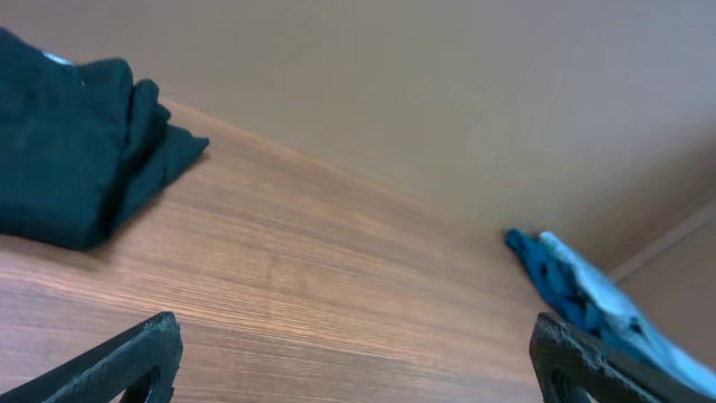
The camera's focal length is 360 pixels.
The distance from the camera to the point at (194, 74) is 53.1cm.
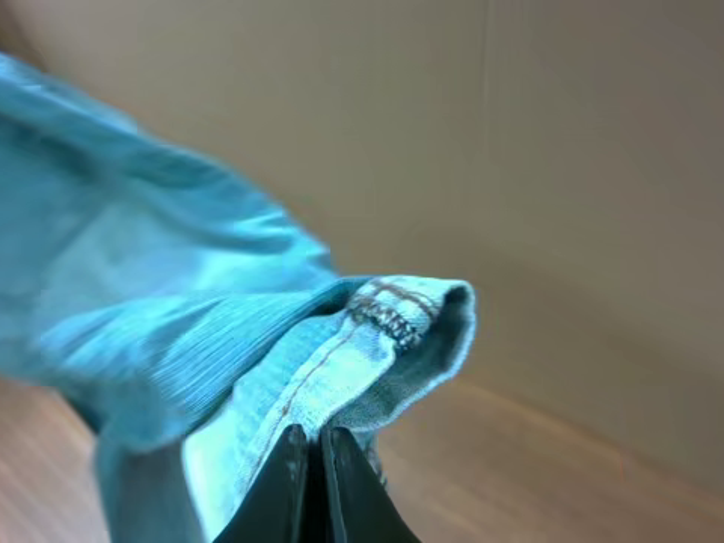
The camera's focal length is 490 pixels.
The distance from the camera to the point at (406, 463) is 59.0cm.
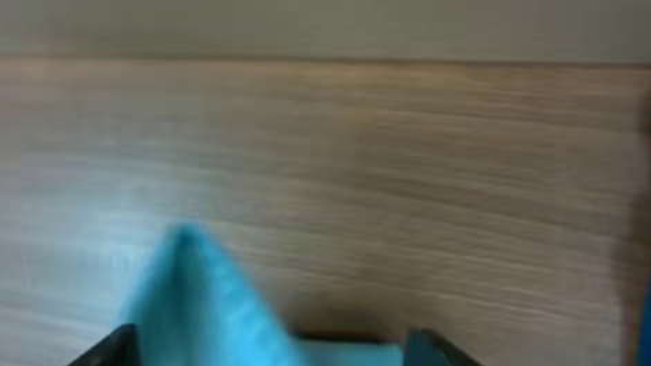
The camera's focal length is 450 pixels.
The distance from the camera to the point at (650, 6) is 26.0cm.
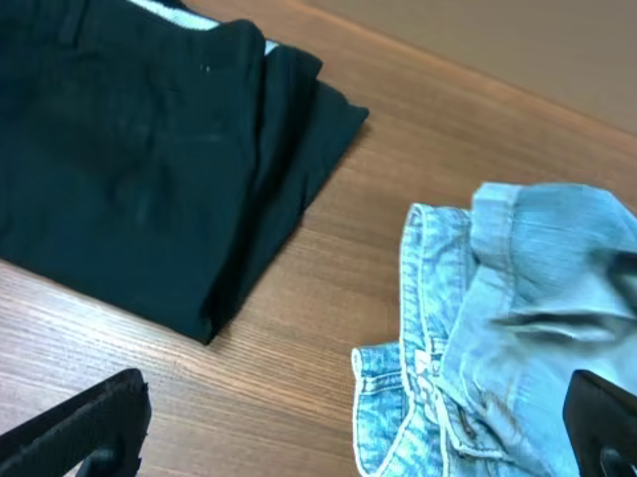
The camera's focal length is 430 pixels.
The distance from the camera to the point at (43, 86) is 32.9cm.
